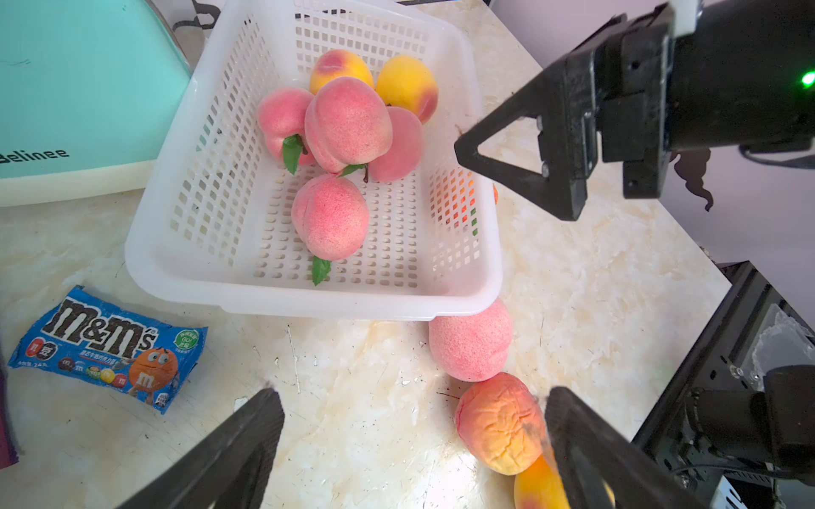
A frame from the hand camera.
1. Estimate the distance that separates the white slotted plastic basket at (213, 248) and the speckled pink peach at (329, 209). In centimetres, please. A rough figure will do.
10 cm
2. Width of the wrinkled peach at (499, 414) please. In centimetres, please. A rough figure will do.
7 cm
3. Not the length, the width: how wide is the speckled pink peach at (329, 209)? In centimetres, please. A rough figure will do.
7 cm
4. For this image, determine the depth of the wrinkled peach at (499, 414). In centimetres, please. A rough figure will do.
24 cm
